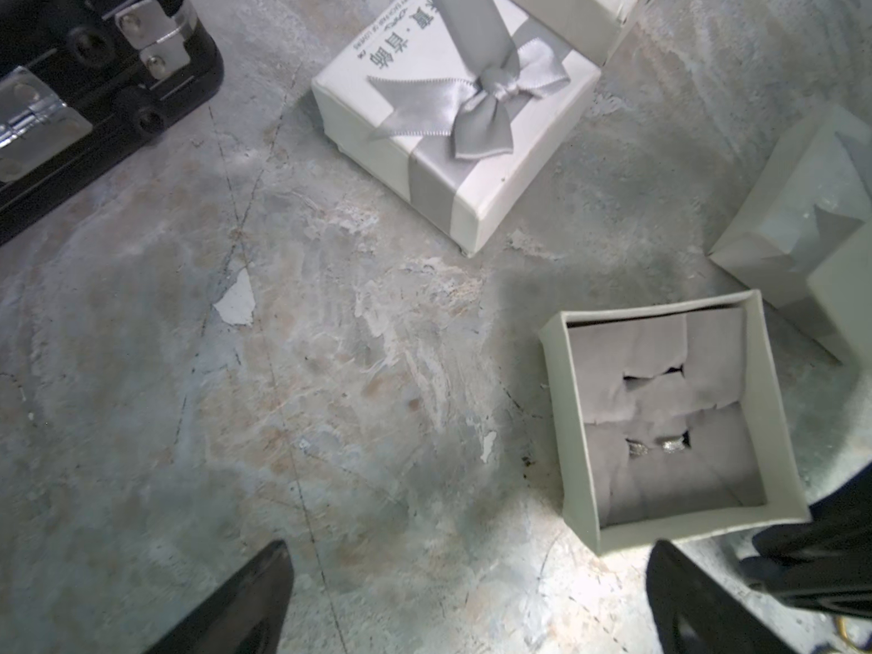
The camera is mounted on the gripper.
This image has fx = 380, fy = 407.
<question>Quick one: gripper-relative move to the pale lid seen at (x=797, y=231), all three components?
A: left by 127 mm; down by 58 mm; forward by 84 mm
B: left by 127 mm; up by 58 mm; forward by 84 mm
C: right by 127 mm; up by 58 mm; forward by 84 mm
D: right by 127 mm; down by 58 mm; forward by 84 mm</question>
<answer>C</answer>
